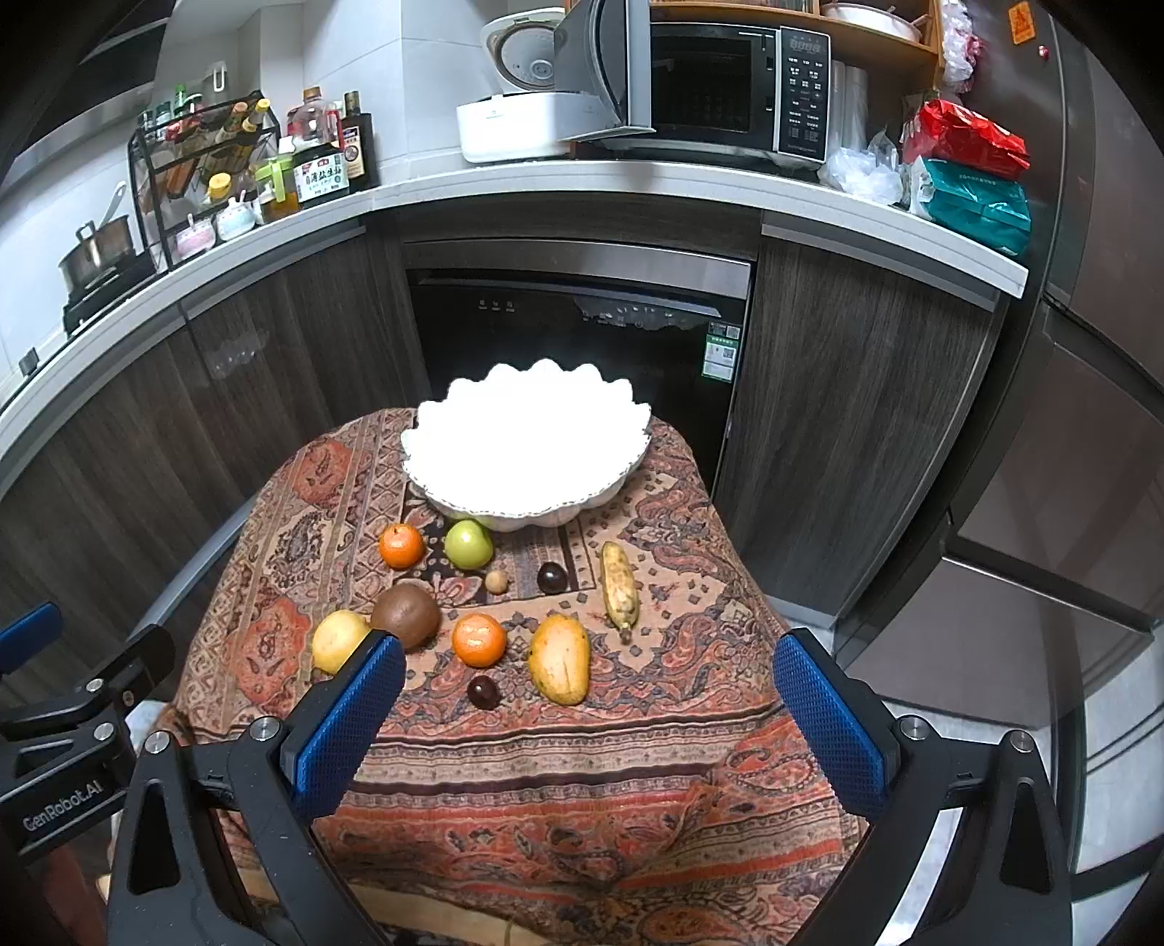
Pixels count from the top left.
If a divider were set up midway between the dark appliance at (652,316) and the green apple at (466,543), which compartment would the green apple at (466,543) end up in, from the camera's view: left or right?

left

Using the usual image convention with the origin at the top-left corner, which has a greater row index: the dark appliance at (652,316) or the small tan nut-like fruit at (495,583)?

the small tan nut-like fruit

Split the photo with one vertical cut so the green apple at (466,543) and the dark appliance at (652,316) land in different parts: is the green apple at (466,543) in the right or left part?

left

